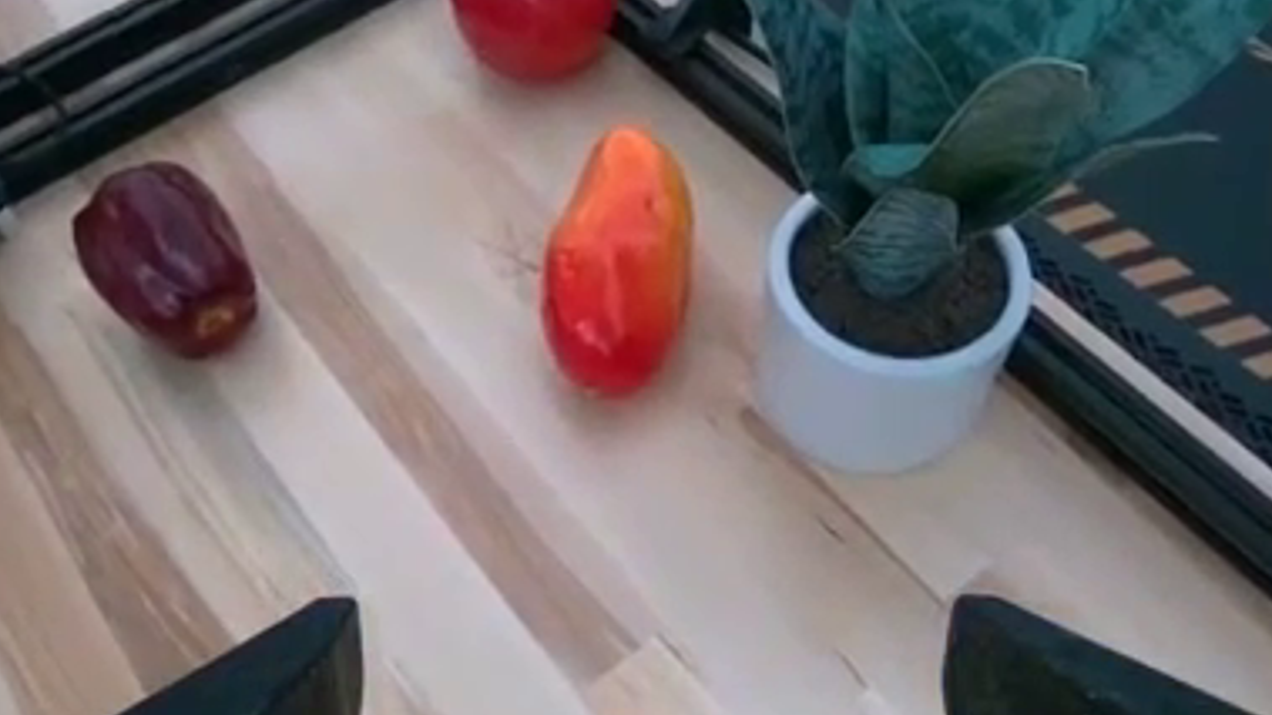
<question>If a function returns true when its first argument is farther from the camera, does `check(the potted plant located at (x=1025, y=119), the dark red apple located at (x=159, y=250))` return true? Return JSON.</question>
<answer>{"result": "no"}</answer>
<question>If this image were split down the middle into two tiles, which tile would lack the part of the white pot located at (x=874, y=414), left or right? Return JSON.</question>
<answer>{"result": "left"}</answer>
<question>If I want to set a napkin beside the dark red apple located at (x=159, y=250) on the side facing the potted plant located at (x=1025, y=119), which side of the dark red apple located at (x=159, y=250) is that in the image, right or left? Return JSON.</question>
<answer>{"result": "right"}</answer>
